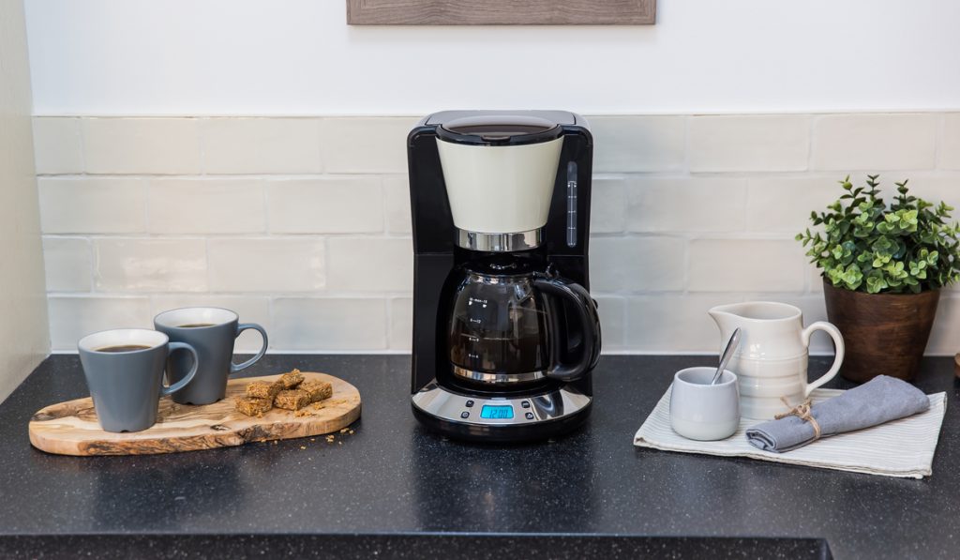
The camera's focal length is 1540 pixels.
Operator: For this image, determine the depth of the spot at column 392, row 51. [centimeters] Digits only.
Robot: 191.3
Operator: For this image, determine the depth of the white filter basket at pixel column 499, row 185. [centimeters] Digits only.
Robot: 163.5
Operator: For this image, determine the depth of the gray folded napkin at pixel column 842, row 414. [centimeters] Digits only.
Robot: 168.1
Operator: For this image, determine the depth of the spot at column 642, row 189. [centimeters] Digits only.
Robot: 193.6
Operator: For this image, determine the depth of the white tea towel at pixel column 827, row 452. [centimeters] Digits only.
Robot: 164.5
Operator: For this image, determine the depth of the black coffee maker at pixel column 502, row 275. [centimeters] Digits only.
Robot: 168.1
